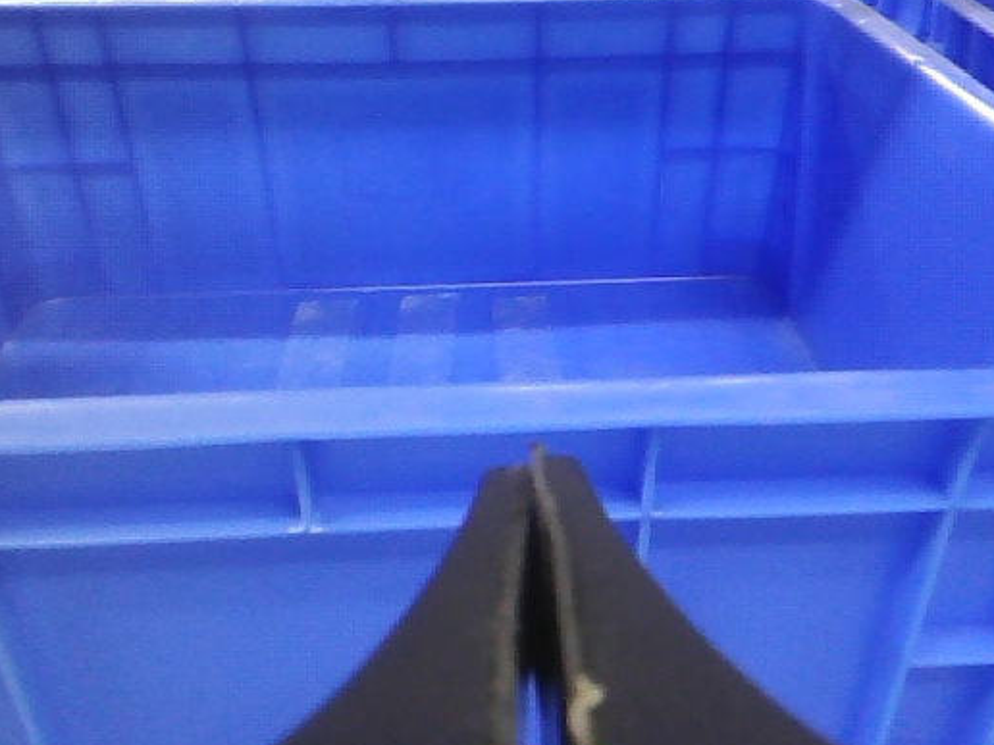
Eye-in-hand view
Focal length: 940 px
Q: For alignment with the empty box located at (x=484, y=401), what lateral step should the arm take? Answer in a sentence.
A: The left-right offset of the empty box located at (x=484, y=401) with respect to the end effector is 0.8 centimetres left.
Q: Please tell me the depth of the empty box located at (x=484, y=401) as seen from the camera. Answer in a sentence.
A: Measured from the camera, the empty box located at (x=484, y=401) is 17.6 centimetres away.
